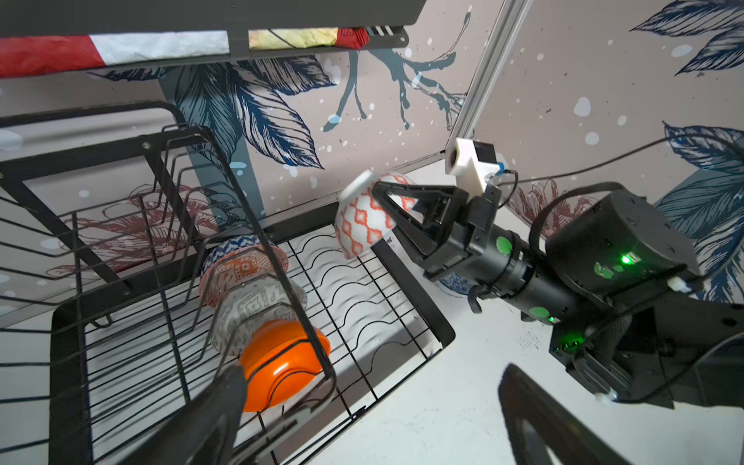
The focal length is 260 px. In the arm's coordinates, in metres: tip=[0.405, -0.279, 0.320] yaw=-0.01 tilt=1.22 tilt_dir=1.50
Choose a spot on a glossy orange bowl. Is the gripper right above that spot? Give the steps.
Glossy orange bowl: pixel (280, 380)
Where the gripper would land: (330, 455)
Error right in the picture ≈ -0.070 m
Error up in the picture ≈ 0.067 m
Picture right, in the arm's axes = (cos(yaw), sin(yaw)) = (cos(-0.01), sin(-0.01)) = (1.000, -0.010)
Picture up, in the arm's axes = (-sin(yaw), cos(yaw)) = (0.010, 1.000)
Move = error right × picture right + error up × picture up = -0.070 × (1.000, -0.010) + 0.067 × (0.010, 1.000) = (-0.069, 0.068) m
New position = tip + move = (0.405, -0.279) + (-0.069, 0.068) = (0.336, -0.211) m
Length of the move = √((-0.069)² + 0.068²) = 0.097 m
Lined up (within 0.02 m)? 0.097 ≥ 0.02, so no
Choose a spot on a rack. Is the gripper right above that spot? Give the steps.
Rack: pixel (133, 362)
Where the gripper would land: (330, 455)
Error right in the picture ≈ -0.263 m
Error up in the picture ≈ 0.088 m
Picture right, in the arm's axes = (cos(yaw), sin(yaw)) = (cos(-0.01), sin(-0.01)) = (1.000, -0.010)
Picture up, in the arm's axes = (-sin(yaw), cos(yaw)) = (0.010, 1.000)
Move = error right × picture right + error up × picture up = -0.263 × (1.000, -0.010) + 0.088 × (0.010, 1.000) = (-0.262, 0.091) m
New position = tip + move = (0.405, -0.279) + (-0.262, 0.091) = (0.143, -0.188) m
Length of the move = √((-0.262)² + 0.091²) = 0.277 m
Lined up (within 0.02 m)? 0.277 ≥ 0.02, so no
